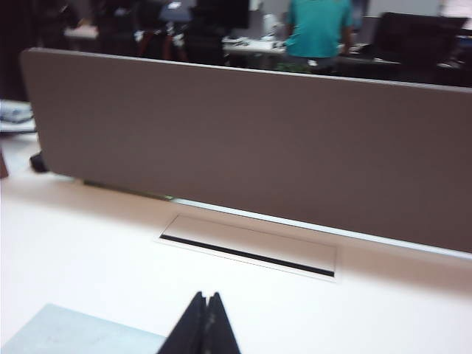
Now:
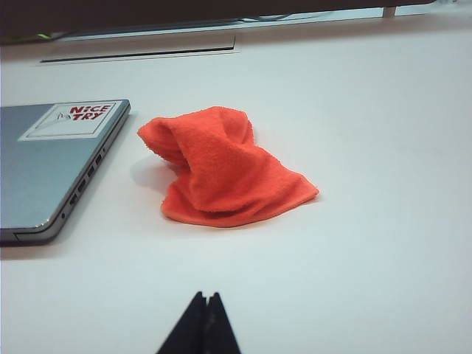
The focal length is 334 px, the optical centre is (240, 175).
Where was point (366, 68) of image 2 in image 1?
out of view
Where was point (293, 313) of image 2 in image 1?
out of view
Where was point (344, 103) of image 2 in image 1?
out of view
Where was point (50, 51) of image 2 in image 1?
[169, 219]
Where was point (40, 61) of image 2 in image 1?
[160, 236]
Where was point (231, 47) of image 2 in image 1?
[332, 272]
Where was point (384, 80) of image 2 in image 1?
out of view
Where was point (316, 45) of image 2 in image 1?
[418, 300]
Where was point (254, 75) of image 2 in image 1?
[354, 338]
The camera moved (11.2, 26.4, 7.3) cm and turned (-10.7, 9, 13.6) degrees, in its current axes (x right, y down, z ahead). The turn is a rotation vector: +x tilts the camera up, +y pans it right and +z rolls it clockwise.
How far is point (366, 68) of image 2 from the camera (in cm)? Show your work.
In image 1: out of view, so can't triangulate
Estimated depth ≈ 49.6 cm
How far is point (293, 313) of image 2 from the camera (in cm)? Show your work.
In image 1: out of view, so can't triangulate
Estimated depth ≈ 20.7 cm
